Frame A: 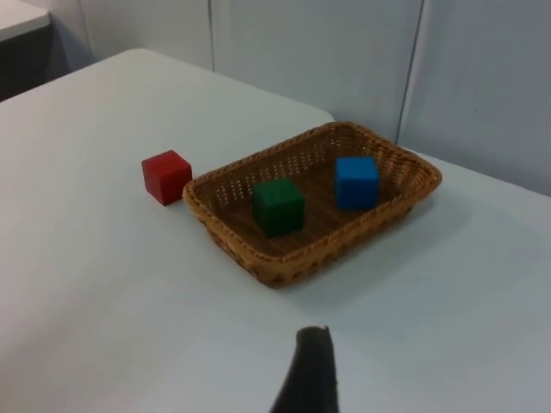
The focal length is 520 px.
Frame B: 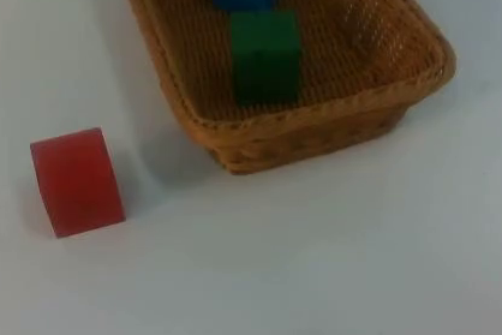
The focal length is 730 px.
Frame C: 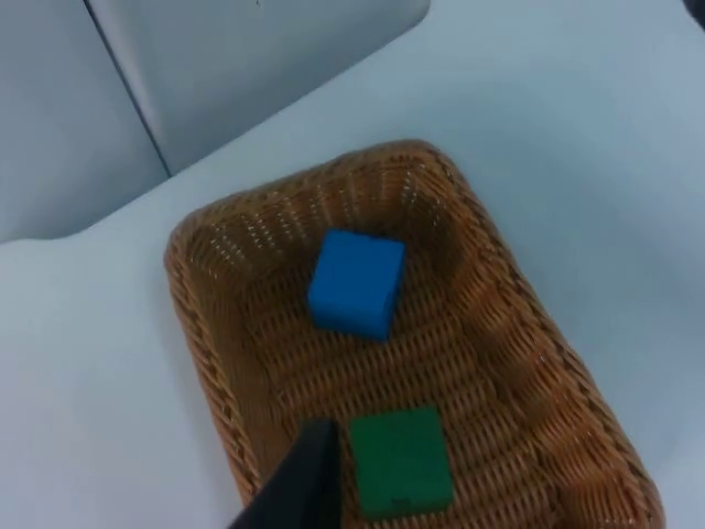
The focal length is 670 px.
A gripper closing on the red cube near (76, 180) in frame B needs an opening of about 0.049 m.
